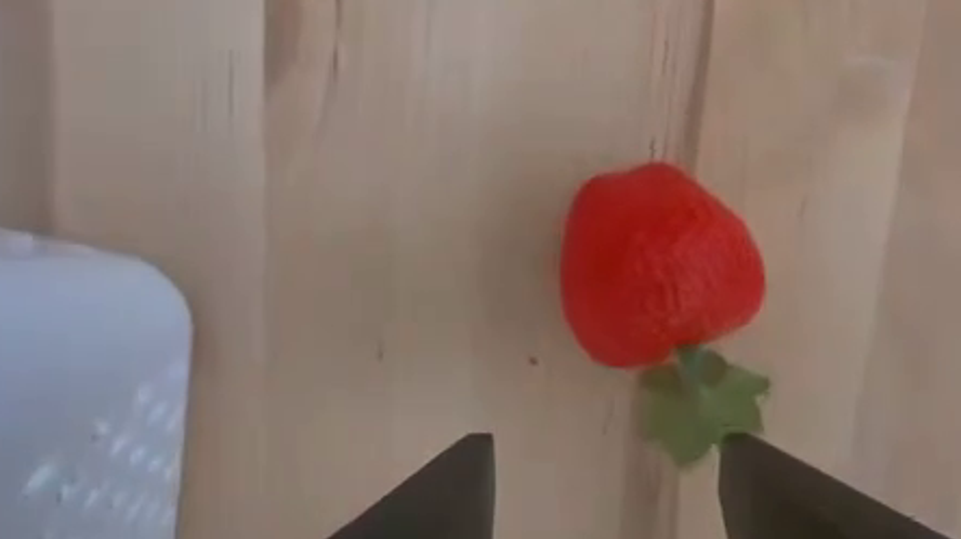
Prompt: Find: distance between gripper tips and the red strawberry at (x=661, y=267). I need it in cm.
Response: Roughly 3.7 centimeters.

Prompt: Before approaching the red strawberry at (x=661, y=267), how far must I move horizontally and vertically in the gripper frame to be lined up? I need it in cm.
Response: Right by 0.9 centimeters, up by 2.2 centimeters.

